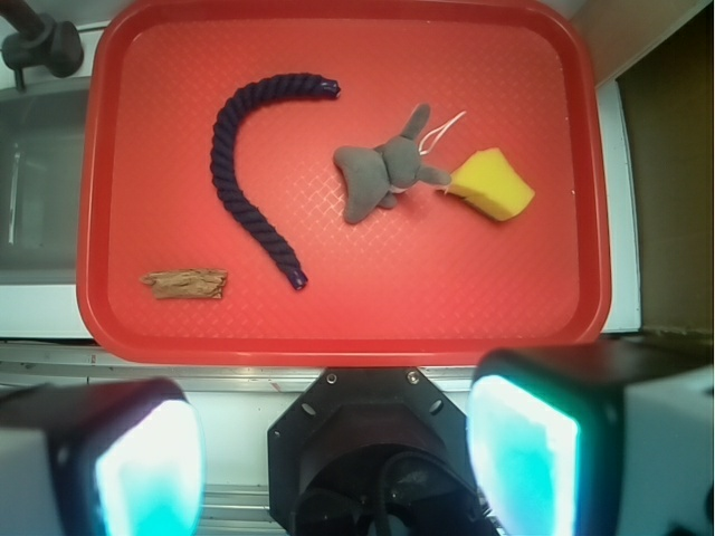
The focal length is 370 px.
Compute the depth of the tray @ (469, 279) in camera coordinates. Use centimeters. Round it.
The distance between the lens and the tray @ (469, 279) is 28 centimeters.
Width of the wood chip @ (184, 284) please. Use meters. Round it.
A gripper closing on the wood chip @ (184, 284) needs an opening of about 0.02 meters.
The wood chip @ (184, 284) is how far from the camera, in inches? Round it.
In camera coordinates, the wood chip @ (184, 284) has a depth of 10 inches.
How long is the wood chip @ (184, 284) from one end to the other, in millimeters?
The maximum extent of the wood chip @ (184, 284) is roughly 61 millimeters.
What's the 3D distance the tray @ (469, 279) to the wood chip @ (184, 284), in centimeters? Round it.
Straight-line distance, the tray @ (469, 279) to the wood chip @ (184, 284): 21 centimeters.
